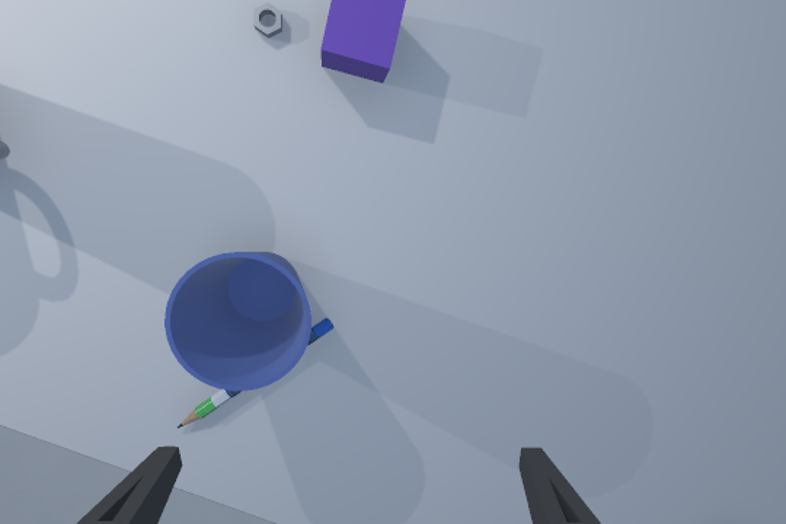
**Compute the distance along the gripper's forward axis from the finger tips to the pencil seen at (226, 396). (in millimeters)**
237mm

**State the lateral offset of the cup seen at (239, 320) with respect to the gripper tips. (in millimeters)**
Left 108mm

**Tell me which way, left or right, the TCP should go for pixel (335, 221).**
Left

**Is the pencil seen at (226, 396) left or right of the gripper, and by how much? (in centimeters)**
Left 12.2cm

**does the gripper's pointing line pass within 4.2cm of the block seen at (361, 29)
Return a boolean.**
False

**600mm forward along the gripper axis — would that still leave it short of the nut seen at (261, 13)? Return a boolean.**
False

